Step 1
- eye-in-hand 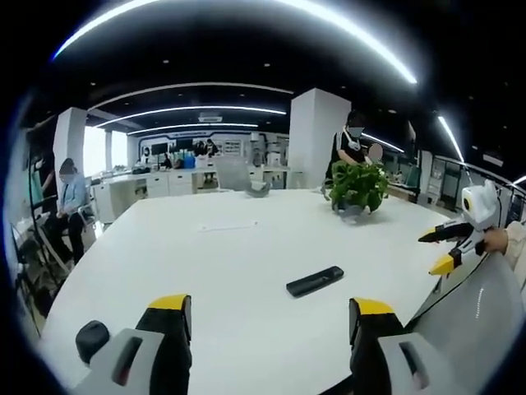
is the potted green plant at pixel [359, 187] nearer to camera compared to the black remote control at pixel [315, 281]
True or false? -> False
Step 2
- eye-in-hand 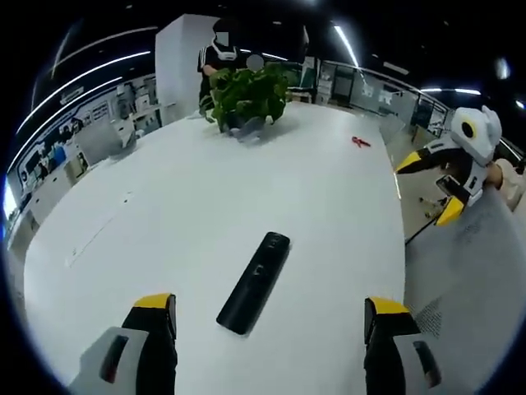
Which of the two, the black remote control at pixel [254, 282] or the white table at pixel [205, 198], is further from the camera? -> The white table
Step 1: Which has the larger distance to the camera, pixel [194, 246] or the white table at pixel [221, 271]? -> Pixel [194, 246]
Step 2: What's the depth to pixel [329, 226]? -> Around 28.5cm
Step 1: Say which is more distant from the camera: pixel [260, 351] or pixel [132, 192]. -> Pixel [132, 192]
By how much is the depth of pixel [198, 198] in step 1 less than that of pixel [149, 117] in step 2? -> 108.6cm
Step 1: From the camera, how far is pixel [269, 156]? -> Around 373.5cm
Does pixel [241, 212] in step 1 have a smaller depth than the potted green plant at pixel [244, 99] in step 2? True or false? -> False
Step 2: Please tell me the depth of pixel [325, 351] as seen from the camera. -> Around 14.5cm
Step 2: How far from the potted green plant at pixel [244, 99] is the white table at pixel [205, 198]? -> Around 40.7cm
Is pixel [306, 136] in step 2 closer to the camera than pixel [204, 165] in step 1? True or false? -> True
